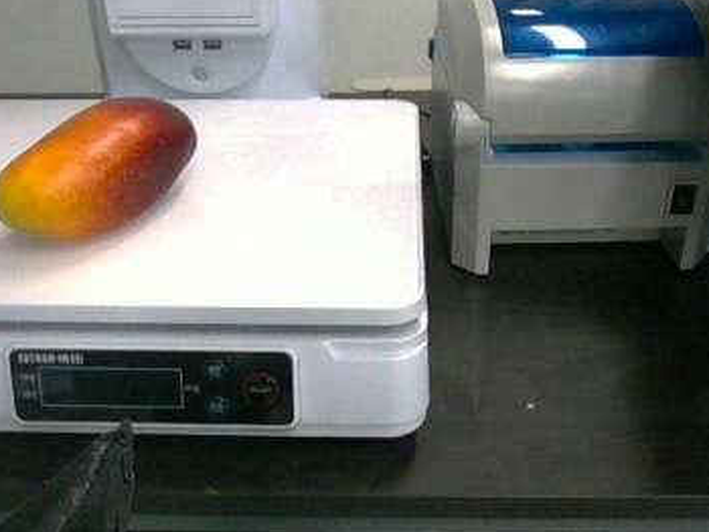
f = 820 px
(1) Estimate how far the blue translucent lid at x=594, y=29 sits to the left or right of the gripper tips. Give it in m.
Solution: It's 0.11 m right.
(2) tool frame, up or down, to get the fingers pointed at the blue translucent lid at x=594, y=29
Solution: You'd move down.
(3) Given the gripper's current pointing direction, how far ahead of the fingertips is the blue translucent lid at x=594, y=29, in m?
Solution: 0.43 m from the fingertips.
